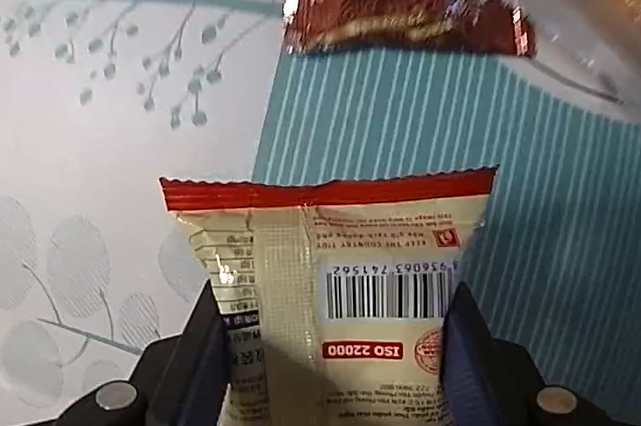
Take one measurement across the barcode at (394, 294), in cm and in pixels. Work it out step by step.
Actual size ≈ 2.5 cm
Edge pixels: (324, 295), (451, 294)
Size in the image = √((451 - 324)² + (295 - 294)²) = 127 px
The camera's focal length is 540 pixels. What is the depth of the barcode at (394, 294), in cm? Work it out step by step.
Distance = focal length × actual size / size in the image = 540 × 2.5 / 127 = 10.6 cm
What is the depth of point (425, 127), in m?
0.17
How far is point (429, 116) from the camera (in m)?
0.17
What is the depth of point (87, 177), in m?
0.18
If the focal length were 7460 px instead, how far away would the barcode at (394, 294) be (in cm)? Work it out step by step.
Distance = focal length × actual size / size in the image = 7460 × 2.5 / 127 = 146.9 cm
